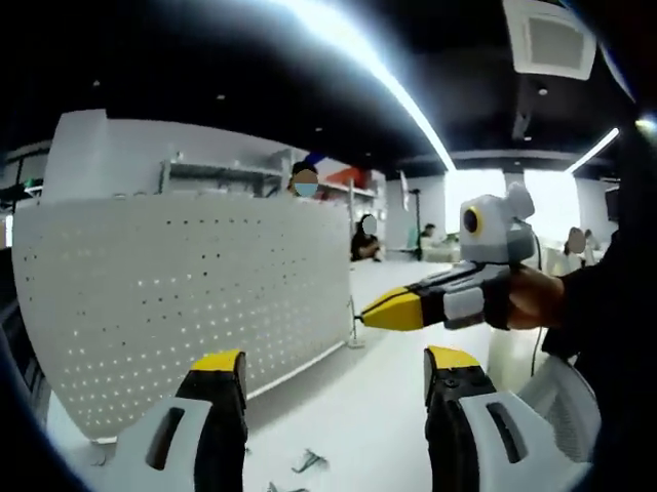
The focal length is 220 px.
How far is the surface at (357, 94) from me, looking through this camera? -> 235.0 cm
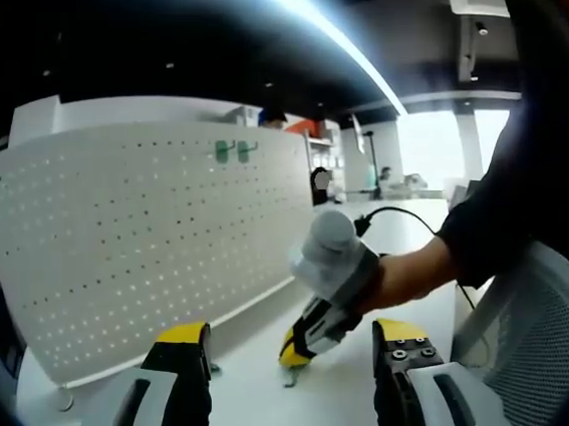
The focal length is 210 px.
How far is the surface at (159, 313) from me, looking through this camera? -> 27.1 cm
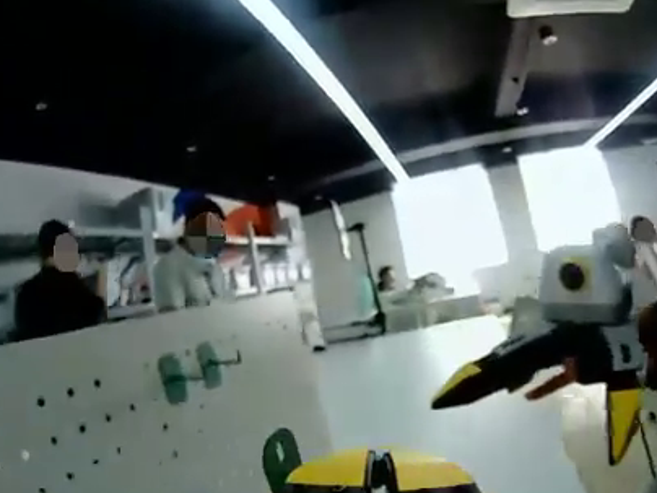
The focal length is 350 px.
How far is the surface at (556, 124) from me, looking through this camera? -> 419.8 cm
